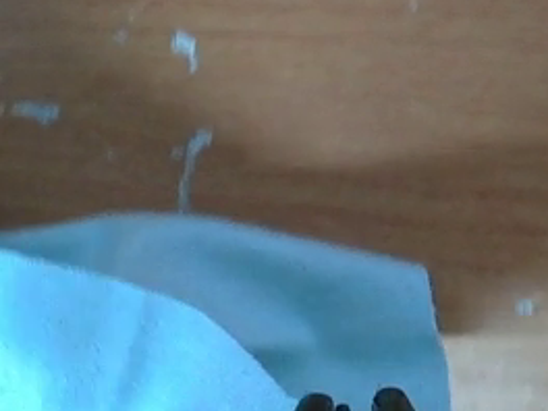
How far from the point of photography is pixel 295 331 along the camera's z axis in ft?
0.423

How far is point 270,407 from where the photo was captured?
0.106 meters

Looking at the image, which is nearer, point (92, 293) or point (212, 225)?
point (92, 293)

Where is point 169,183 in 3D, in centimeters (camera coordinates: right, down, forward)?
(-1.9, -0.4, 15.4)

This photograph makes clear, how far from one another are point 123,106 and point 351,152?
0.148ft

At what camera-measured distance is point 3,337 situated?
11.7cm

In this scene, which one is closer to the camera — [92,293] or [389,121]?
[92,293]

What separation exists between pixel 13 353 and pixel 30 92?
0.062m

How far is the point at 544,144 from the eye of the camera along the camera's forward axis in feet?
0.420

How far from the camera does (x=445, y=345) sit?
0.140m

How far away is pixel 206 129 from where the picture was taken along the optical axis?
0.149 metres

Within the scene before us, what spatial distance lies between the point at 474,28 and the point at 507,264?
40 millimetres

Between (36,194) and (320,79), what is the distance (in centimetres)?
6.3

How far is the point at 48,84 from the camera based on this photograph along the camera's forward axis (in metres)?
0.160

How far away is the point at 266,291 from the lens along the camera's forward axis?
136 millimetres

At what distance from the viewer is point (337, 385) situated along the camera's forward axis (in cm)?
12.0

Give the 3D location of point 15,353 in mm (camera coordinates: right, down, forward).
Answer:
(-36, 20, 118)

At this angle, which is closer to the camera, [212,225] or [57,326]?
[57,326]

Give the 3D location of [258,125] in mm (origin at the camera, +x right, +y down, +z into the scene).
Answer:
(-3, -14, 145)

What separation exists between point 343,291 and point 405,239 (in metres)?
0.014

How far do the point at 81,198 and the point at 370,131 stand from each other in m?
0.059
